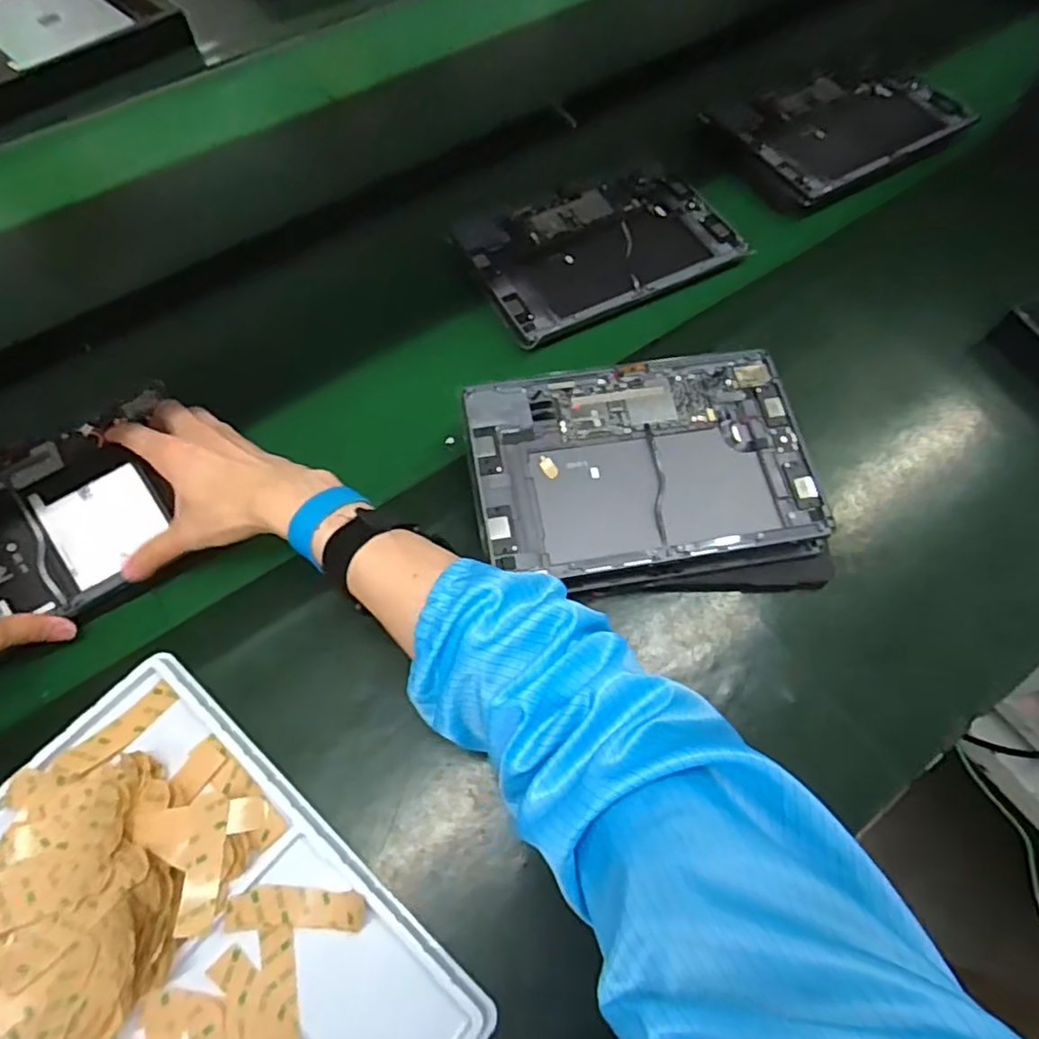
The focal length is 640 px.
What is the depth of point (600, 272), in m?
0.64
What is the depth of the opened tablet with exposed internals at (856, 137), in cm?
72.9
